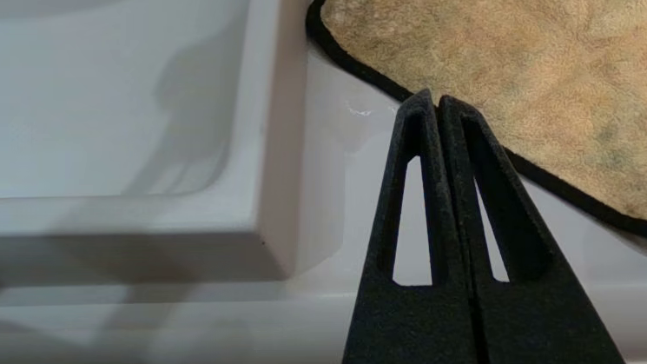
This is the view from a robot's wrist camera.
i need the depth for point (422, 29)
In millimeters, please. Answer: 312 mm
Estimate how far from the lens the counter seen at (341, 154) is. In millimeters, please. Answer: 293 mm
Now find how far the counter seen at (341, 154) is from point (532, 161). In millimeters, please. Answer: 98 mm
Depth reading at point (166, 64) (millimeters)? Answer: 357 mm
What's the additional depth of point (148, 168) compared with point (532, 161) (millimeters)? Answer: 58 mm
